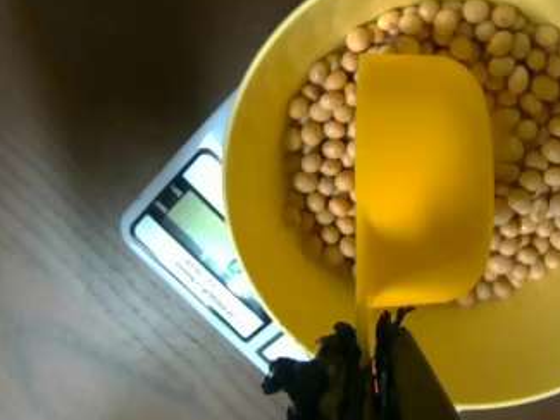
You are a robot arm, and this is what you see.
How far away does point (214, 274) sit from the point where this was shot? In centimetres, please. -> 23.3 centimetres
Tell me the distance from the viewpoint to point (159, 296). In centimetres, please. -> 26.3 centimetres
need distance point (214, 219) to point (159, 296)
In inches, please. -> 2.4 inches
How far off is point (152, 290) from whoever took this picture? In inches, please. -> 10.3 inches
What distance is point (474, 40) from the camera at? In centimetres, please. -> 14.8 centimetres
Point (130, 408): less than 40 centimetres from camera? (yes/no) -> yes
